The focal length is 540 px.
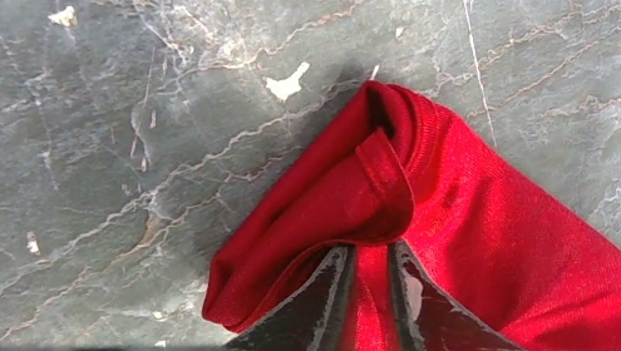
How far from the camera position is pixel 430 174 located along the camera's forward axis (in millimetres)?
151

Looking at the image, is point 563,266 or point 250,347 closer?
point 250,347

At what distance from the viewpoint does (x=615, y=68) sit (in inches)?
6.86

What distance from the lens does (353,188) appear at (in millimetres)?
135

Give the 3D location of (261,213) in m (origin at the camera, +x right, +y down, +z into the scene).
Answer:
(-0.012, 0.010, 0.138)

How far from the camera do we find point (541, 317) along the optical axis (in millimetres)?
198

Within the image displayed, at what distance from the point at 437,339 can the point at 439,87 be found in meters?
0.09

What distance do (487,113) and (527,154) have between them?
2.8 centimetres

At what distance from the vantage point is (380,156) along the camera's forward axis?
135 millimetres

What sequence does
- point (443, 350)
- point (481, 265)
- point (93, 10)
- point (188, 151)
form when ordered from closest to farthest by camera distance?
point (443, 350)
point (93, 10)
point (188, 151)
point (481, 265)

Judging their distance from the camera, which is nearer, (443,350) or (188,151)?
(443,350)

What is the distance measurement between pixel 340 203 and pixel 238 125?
31mm

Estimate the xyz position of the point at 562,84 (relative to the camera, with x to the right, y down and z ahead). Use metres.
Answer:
(0.081, -0.029, 0.166)

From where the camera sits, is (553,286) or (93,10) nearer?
(93,10)

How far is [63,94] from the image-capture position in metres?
0.11

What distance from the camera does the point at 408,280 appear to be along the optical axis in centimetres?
10.7

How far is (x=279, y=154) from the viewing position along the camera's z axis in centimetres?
13.5

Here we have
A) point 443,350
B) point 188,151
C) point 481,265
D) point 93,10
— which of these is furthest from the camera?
point 481,265

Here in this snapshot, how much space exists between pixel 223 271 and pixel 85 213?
35 mm

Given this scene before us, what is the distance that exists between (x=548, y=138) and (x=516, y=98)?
0.03 meters

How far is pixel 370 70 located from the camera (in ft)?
0.44

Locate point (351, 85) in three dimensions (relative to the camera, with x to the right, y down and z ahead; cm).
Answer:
(1.1, -2.2, 13.5)

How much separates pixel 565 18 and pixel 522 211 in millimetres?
63
